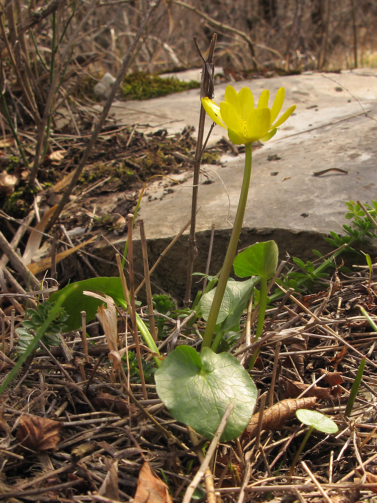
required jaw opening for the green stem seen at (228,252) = 3 millimetres
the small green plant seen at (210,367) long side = 126 millimetres
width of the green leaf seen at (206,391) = 36 millimetres
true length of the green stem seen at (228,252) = 80 millimetres
